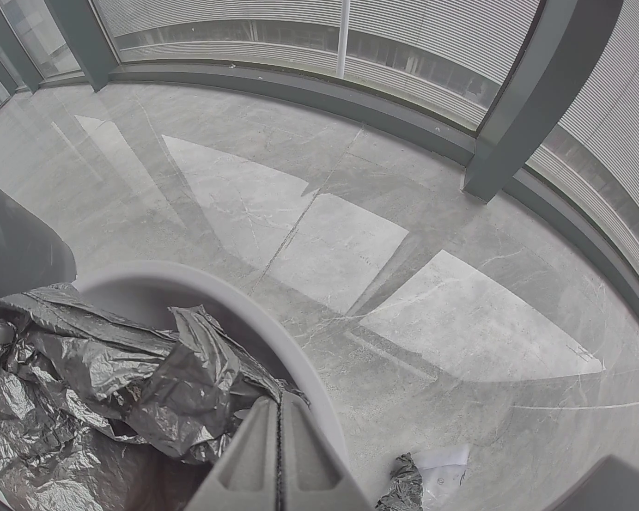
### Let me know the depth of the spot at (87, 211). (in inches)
~14.6 in

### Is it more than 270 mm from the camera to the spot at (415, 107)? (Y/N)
Y

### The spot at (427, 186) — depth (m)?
~0.450 m

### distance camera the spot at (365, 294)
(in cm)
~34.2 cm

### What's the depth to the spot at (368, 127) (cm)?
~51.8 cm

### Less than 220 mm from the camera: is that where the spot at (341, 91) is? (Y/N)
N

